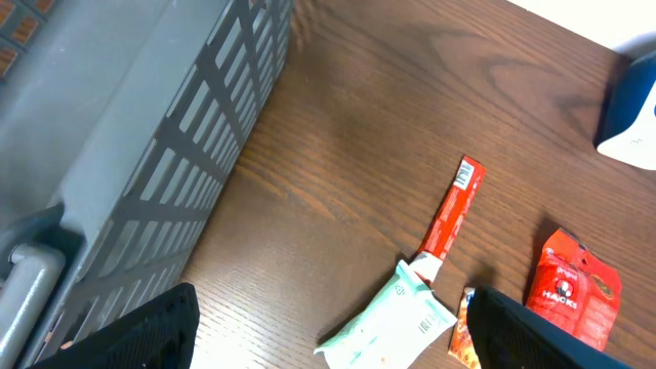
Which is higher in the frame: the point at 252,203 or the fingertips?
In the frame, the point at 252,203 appears higher than the fingertips.
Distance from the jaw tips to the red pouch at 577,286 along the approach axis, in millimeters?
The red pouch at 577,286: 187 millimeters.
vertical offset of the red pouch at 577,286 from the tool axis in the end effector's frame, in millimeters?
It's 170 millimeters down.
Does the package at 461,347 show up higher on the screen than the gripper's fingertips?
No.
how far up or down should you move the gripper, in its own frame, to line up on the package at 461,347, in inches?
You'd move 9.1 inches down.
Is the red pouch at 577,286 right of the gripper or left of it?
Right.
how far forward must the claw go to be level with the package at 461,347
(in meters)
Approx. 0.163 meters.
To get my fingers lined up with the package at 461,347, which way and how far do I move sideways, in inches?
Estimate: 5.4 inches to the right.
